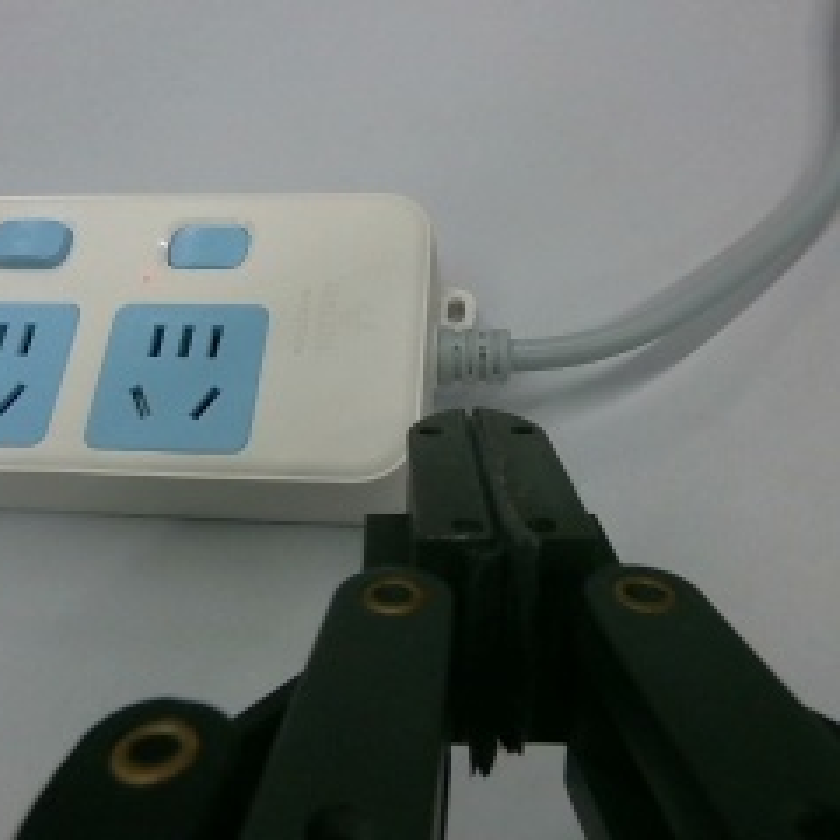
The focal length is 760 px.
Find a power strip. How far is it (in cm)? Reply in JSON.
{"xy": [113, 355], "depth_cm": 16.0}
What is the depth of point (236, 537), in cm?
17.3
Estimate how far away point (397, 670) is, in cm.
6.2
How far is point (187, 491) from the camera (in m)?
0.16
